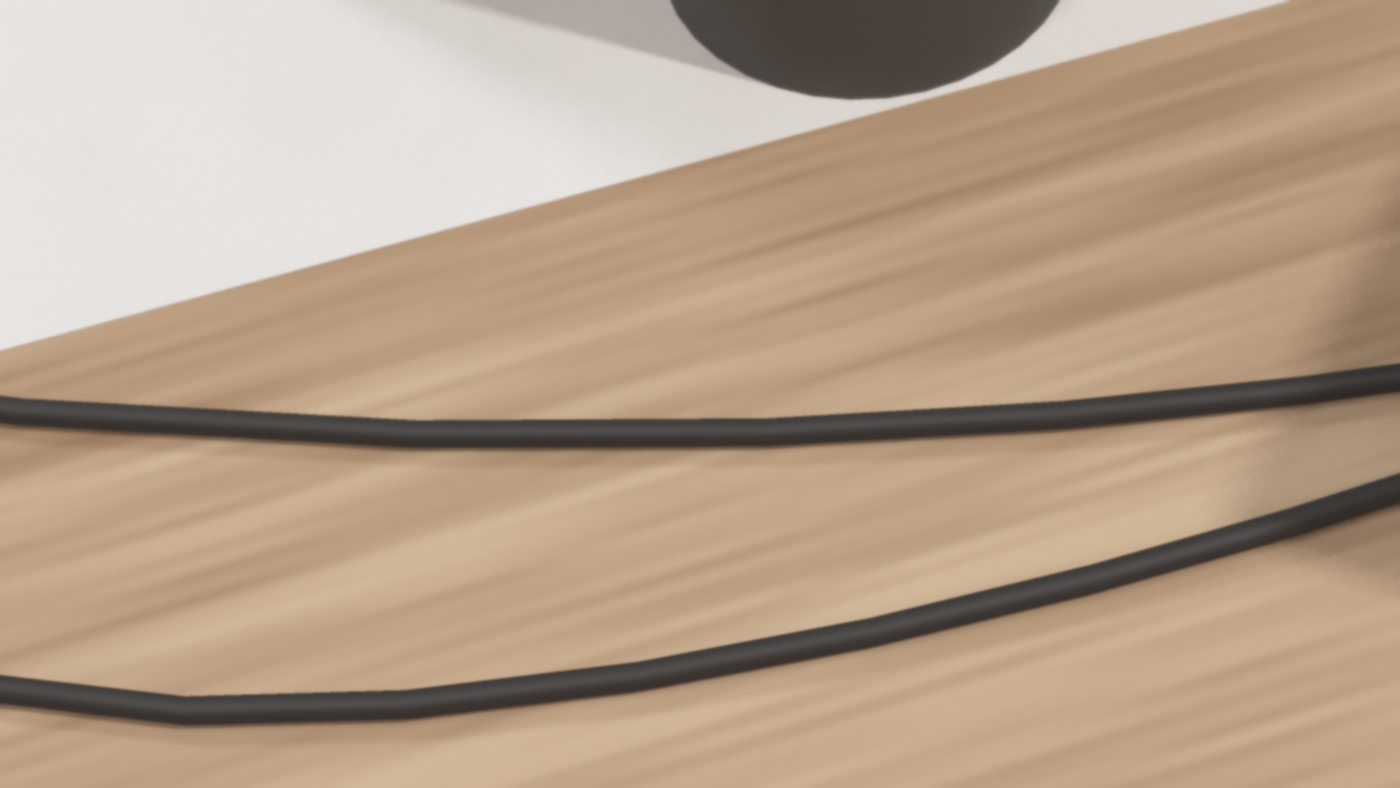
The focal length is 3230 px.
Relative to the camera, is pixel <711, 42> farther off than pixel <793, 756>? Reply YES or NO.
YES
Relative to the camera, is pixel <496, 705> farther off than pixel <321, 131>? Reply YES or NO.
NO
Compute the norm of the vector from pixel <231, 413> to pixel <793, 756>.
8.9 cm
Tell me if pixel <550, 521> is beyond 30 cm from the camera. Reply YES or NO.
YES
